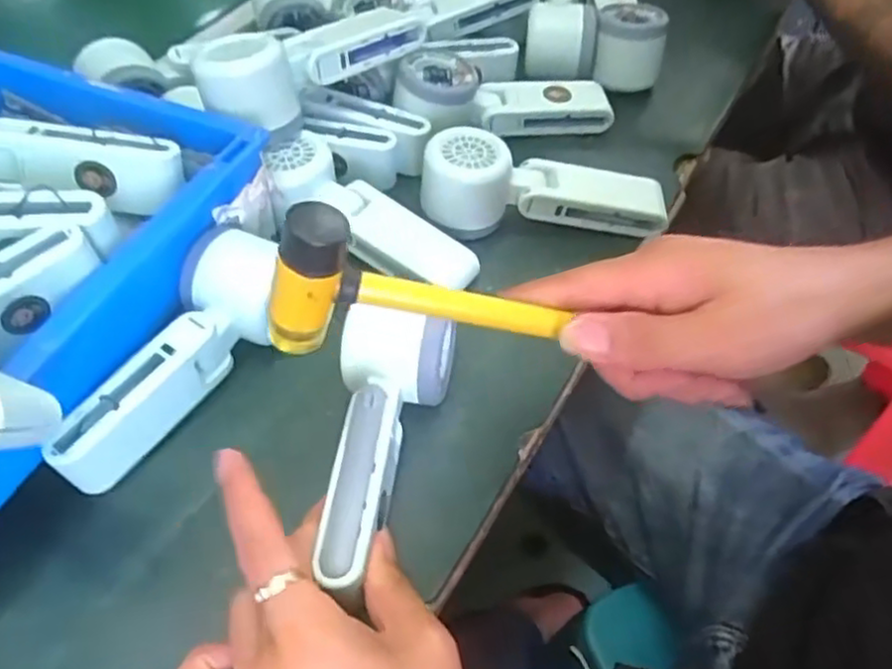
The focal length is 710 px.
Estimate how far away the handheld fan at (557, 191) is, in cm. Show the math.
Opposite edges: (420, 182), (659, 183)
Actual size ~ 16.2 cm
Size in pixels = sqrt((659 - 420)**2 + (183 - 182)**2) = 239 px
Depth = focal length * actual size / size in pixels = 710 * 16.2 / 239 = 48.1 cm
